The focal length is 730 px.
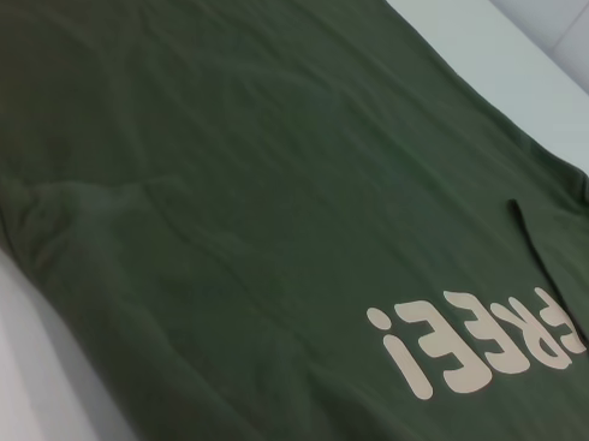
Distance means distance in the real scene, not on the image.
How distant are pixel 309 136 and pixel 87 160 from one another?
0.159 meters

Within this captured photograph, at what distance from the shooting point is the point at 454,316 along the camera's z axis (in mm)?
371

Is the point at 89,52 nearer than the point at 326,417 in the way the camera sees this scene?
No

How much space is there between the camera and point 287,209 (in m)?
0.368

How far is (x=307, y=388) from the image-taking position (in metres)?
0.274

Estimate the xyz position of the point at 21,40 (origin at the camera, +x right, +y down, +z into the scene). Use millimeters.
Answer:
(-132, -87, 365)

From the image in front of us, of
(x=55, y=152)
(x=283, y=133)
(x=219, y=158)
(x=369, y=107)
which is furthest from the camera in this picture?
(x=369, y=107)

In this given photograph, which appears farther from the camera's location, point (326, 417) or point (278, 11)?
point (278, 11)

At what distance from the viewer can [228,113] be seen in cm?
41.4

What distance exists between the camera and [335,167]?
0.428 m

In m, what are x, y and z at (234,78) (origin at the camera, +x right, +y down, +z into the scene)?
(-0.036, -0.086, 0.450)

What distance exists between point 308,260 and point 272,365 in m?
0.078

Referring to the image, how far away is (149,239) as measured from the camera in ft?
0.967

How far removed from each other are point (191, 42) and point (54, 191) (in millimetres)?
208

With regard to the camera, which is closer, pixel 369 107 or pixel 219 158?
pixel 219 158

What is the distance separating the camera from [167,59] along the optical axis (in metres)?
0.426

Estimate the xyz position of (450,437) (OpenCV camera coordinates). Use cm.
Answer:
(6.4, 8.9, 29.6)

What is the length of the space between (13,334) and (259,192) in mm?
157

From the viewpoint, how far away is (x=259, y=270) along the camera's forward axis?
1.041 feet

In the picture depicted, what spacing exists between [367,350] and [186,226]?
9.4 cm

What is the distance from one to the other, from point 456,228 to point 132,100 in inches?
8.08

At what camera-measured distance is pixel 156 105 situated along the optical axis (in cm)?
38.3

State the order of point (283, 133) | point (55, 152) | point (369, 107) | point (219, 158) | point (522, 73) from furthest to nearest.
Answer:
point (522, 73)
point (369, 107)
point (283, 133)
point (219, 158)
point (55, 152)
